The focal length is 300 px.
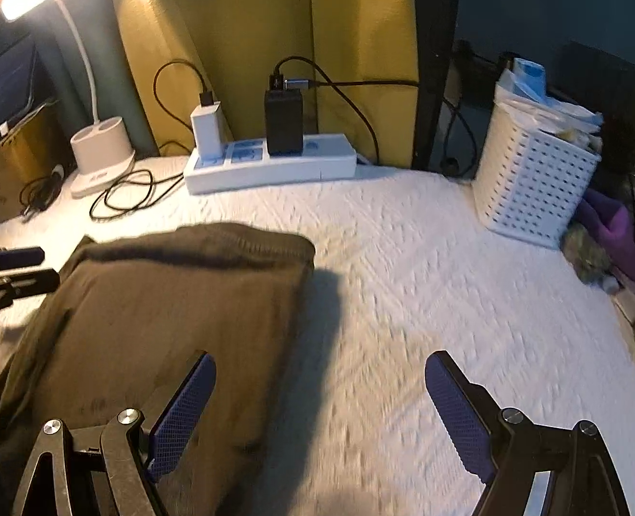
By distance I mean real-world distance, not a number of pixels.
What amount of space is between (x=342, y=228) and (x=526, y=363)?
185 mm

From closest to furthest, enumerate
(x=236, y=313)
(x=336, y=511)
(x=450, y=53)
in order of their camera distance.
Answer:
(x=336, y=511)
(x=236, y=313)
(x=450, y=53)

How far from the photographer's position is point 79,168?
1.055 ft

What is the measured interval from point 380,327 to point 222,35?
1.043 ft

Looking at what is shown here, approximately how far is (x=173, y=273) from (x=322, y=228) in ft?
0.424

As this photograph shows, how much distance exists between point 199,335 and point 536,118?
0.289 metres

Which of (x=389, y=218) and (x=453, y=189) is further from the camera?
(x=453, y=189)

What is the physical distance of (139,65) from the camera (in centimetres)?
25.4

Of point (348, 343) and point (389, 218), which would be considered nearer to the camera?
point (348, 343)

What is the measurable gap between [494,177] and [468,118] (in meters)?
0.075

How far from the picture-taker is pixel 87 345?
147 millimetres

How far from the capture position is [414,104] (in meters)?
0.261

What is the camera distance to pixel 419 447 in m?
0.130

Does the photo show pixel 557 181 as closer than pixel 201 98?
Yes

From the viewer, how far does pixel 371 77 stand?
252 mm

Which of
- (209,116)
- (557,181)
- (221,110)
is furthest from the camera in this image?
(221,110)

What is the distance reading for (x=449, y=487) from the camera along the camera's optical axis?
111mm

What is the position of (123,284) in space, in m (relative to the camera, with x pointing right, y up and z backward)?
(-0.143, -0.018, -0.183)

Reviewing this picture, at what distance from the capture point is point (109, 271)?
0.189m

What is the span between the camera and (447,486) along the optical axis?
0.366 ft

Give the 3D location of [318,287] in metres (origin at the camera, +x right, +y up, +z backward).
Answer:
(0.001, -0.021, -0.211)

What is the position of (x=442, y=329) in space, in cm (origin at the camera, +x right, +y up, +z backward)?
(8.5, -4.8, -18.3)

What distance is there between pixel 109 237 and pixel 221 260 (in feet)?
0.539
